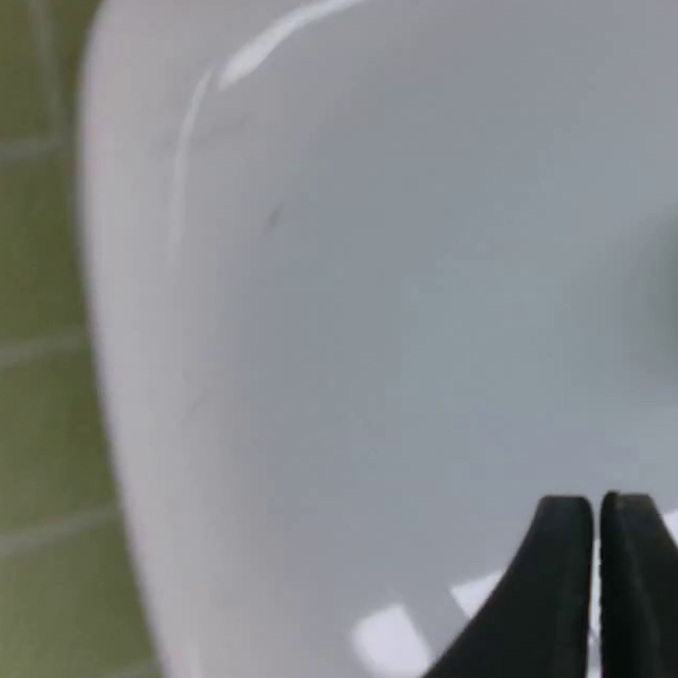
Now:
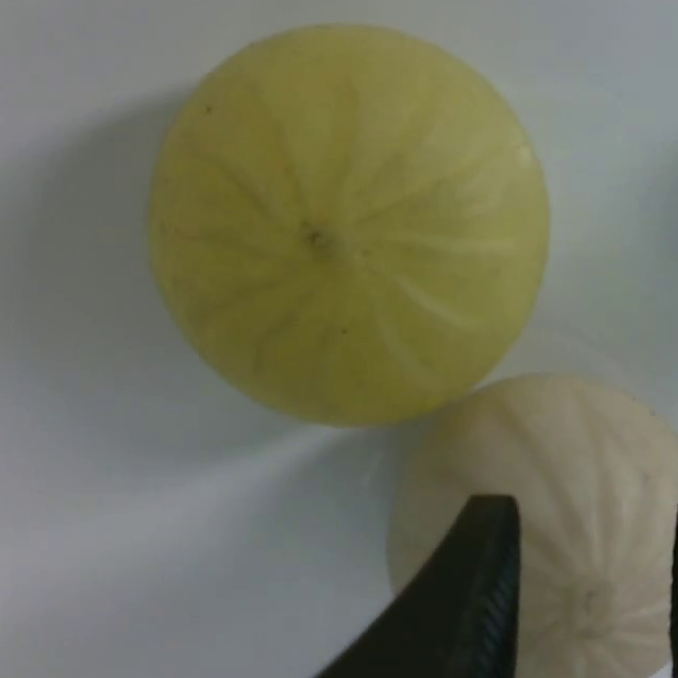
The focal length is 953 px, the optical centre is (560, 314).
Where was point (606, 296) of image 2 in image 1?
[619, 293]
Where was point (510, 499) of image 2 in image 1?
on the gripper
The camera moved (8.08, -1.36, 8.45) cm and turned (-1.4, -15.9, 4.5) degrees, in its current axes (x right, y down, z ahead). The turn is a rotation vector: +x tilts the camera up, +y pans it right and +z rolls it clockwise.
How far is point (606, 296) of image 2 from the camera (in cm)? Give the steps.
Same point in image 1: (619, 293)
Lens distortion: small
Corrected for the turn = (619, 293) rotated by (1.4, 15.9, -4.5) degrees = (893, 252)
Shift in x = 893 − 606 = 287 px
Pixels from centre = 893 − 560 = 333 px
Depth = (focal length × move right − pixels from centre × move ahead) ÷ shift = (953 × 8.08 − 333 × 8.45) ÷ 287 = (7700.24 − 2813.85) ÷ 287 = 4886.39 ÷ 287 = 17.0 cm
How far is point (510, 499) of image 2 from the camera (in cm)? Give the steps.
Same point in image 1: it moves with the camera, so can't triangulate
Estimated depth ≈ 11.3 cm
